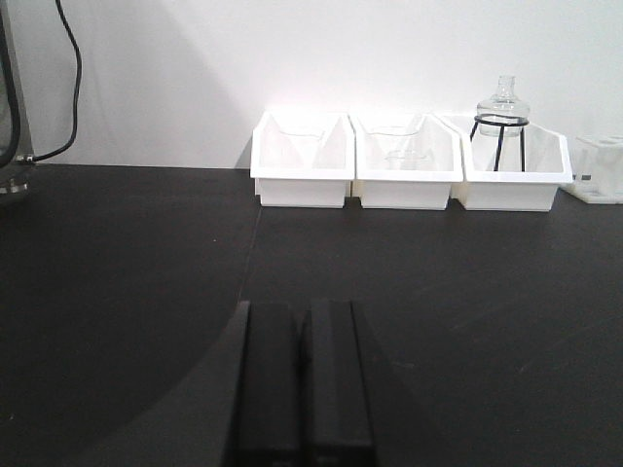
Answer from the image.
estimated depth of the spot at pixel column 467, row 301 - 501 mm
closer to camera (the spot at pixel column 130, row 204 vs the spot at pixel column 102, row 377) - the spot at pixel column 102, row 377
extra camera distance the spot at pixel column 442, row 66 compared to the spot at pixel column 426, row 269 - 304 mm
